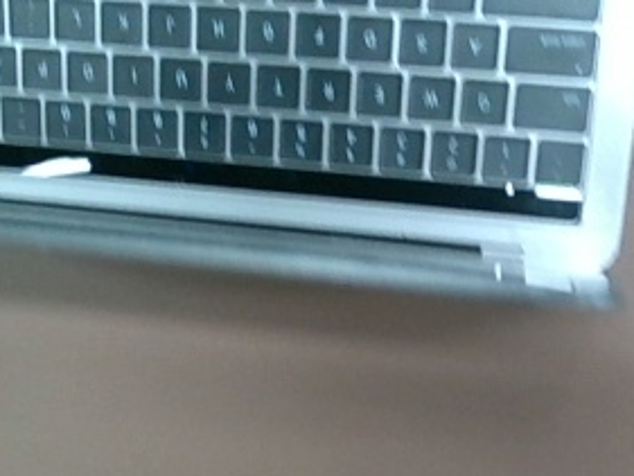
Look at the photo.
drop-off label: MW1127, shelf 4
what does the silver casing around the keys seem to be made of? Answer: it looks like metal, probably aluminium.
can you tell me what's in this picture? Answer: it's a blurry view of part of a silver laptop with dark keys, upside down, with a plain brownish surface below it in the frame.
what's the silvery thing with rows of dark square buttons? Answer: it looks like a laptop, seen upside down.
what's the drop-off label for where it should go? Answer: it's MW1127.
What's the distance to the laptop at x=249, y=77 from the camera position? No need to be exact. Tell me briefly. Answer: 33 cm.
